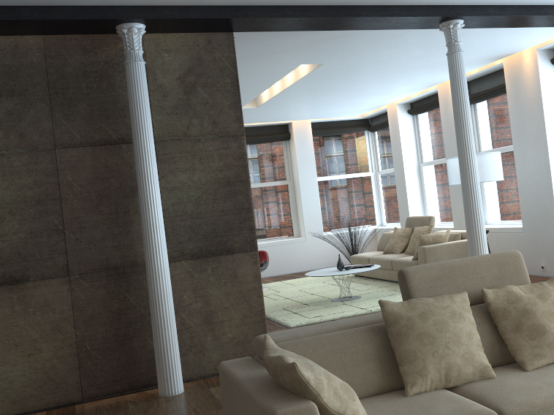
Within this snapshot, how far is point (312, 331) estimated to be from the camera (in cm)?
334

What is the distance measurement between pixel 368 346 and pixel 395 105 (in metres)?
9.31

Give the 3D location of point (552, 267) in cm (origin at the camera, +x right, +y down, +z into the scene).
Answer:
(364, 80, 840)

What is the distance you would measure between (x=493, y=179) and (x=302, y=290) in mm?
3503

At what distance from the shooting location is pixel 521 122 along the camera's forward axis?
866 centimetres

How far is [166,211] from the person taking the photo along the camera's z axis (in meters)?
5.41

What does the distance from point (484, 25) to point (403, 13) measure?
1.12m

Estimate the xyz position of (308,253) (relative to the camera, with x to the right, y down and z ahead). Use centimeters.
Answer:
(64, 91, 1296)

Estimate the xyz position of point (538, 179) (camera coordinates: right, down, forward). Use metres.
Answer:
(3.48, -0.37, 8.47)

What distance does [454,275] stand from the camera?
3.52 metres

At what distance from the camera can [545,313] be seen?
334 centimetres

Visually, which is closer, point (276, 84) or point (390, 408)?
point (390, 408)

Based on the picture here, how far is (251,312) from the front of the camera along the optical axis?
18.4ft

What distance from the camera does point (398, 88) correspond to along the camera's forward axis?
401 inches

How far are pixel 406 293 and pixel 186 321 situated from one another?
249 centimetres

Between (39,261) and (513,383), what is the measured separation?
363 centimetres

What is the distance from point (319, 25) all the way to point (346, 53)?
171 centimetres

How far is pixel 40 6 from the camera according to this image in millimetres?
4764

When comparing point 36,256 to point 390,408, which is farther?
point 36,256

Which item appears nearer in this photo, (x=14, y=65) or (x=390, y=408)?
(x=390, y=408)

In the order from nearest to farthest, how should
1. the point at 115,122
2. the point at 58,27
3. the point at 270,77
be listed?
the point at 58,27, the point at 115,122, the point at 270,77

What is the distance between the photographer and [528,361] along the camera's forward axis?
3.21m

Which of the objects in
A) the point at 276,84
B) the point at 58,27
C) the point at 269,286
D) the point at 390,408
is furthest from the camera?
the point at 269,286
